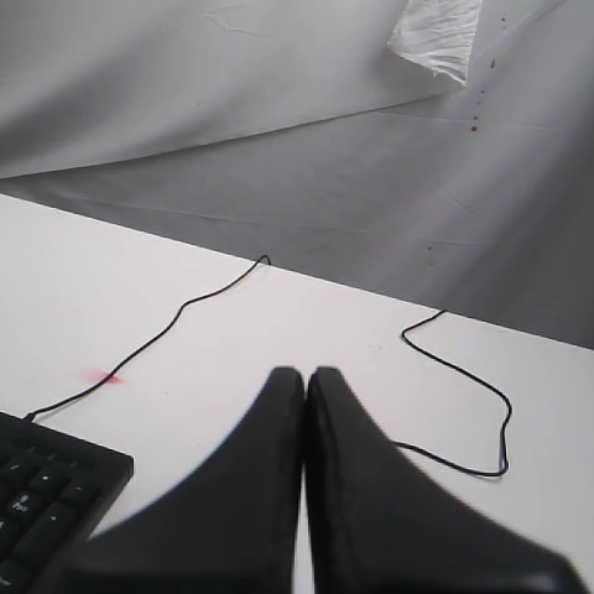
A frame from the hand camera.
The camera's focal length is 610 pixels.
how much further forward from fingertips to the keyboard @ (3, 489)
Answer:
16.7 cm
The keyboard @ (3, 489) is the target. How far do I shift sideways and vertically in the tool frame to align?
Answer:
left: 15.6 cm / down: 14.9 cm
